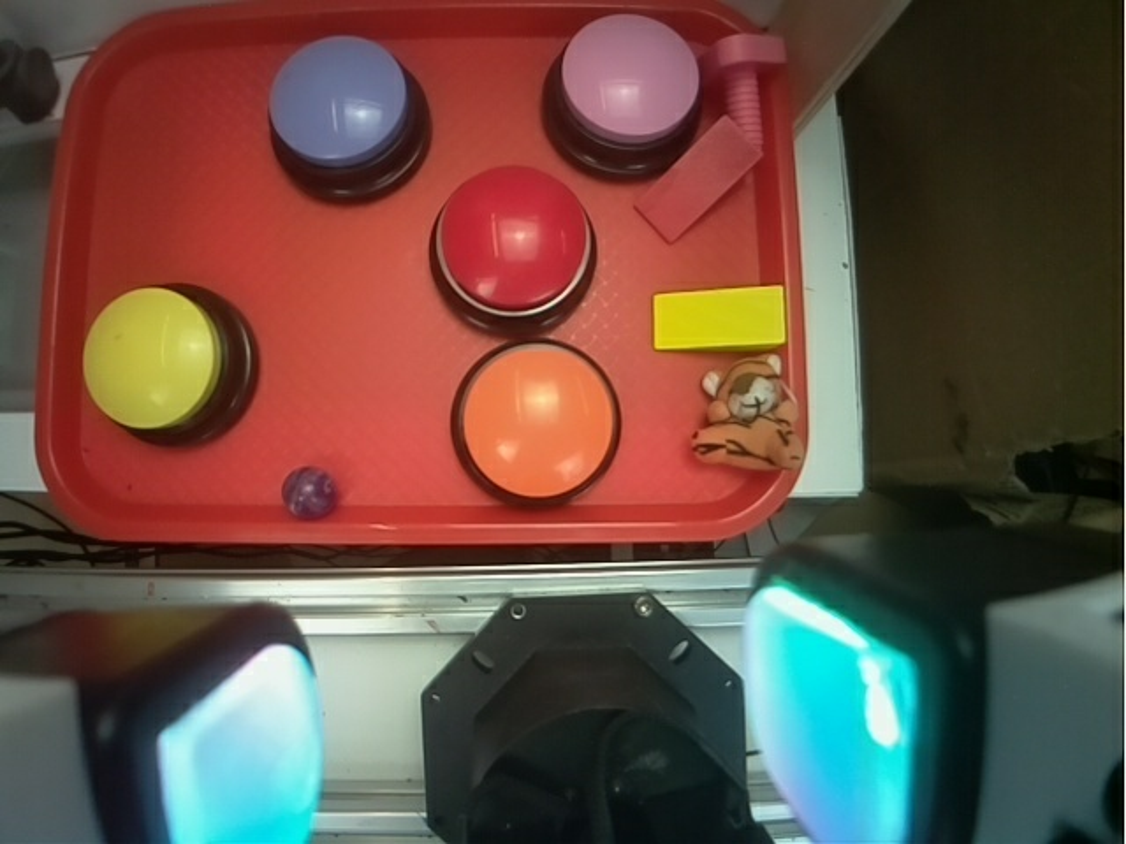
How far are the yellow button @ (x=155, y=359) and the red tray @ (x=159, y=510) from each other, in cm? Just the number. 8.4
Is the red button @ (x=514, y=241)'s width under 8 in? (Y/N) Y
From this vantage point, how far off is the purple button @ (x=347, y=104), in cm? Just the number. 28.7
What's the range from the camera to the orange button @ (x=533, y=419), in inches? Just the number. 11.2
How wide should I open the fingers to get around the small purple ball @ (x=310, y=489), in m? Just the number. 0.026
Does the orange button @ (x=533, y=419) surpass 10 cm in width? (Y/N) N
